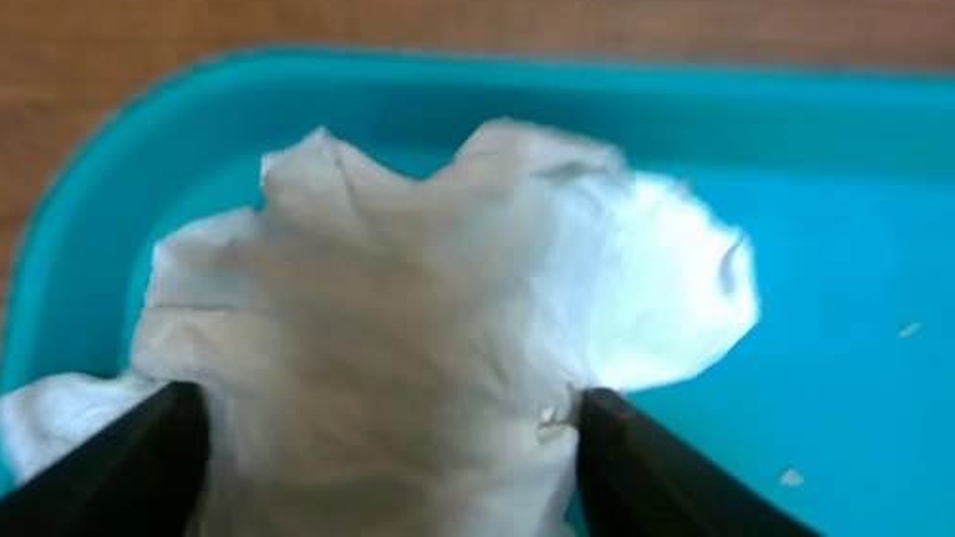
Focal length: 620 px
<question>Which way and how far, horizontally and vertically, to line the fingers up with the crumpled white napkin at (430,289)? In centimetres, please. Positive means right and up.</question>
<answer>(+0.7, +1.8)</answer>
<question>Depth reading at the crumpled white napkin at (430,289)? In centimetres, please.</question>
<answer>9.4</answer>
